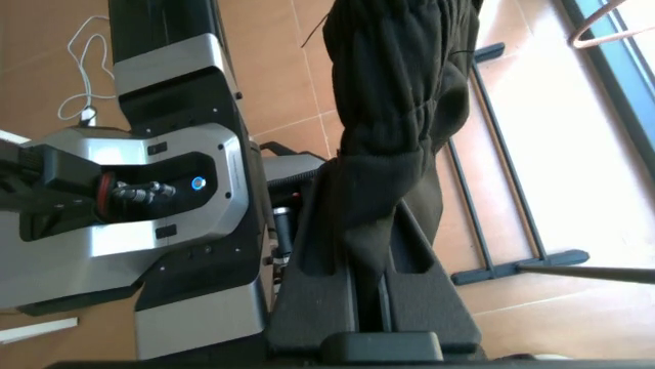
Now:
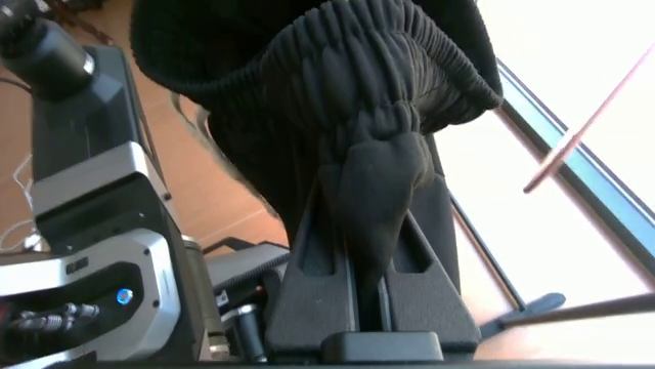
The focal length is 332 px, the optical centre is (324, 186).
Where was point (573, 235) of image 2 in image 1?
[619, 200]
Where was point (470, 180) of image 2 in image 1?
[525, 125]
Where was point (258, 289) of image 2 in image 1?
[295, 195]
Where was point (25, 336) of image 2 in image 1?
[118, 202]
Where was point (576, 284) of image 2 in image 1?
[604, 247]
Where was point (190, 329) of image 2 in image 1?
[256, 222]
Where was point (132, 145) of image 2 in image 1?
[210, 37]
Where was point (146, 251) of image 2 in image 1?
[220, 146]
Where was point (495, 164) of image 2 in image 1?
[559, 112]
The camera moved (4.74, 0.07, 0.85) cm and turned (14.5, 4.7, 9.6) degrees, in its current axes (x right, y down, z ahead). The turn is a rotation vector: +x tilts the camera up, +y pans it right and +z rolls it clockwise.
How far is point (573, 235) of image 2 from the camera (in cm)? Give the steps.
In image 1: (619, 200)
Lens distortion: small
Corrected for the turn = (619, 200) rotated by (-14.5, -4.7, -9.6) degrees = (585, 236)
Parallax in x = 585 − 573 = 12 px
Pixels from centre = 585 − 324 = 261 px
Depth = (focal length × move right − pixels from centre × move ahead) ÷ parallax = (332 × 4.74 − 261 × 0.85) ÷ 12 = (1573.68 − 221.85) ÷ 12 = 1351.83 ÷ 12 = 112.7 cm
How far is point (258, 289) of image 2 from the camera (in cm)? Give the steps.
In image 1: (295, 195)
Lens distortion: small
Corrected for the turn = (295, 195) rotated by (-14.5, -4.7, -9.6) degrees = (275, 289)
Parallax in x = 275 − 258 = 17 px
Pixels from centre = 275 − 324 = -49 px
Depth = (focal length × move right − pixels from centre × move ahead) ÷ parallax = (332 × 4.74 − (-49) × 0.85) ÷ 17 = (1573.68 − (-41.65)) ÷ 17 = 1615.33 ÷ 17 = 95.0 cm
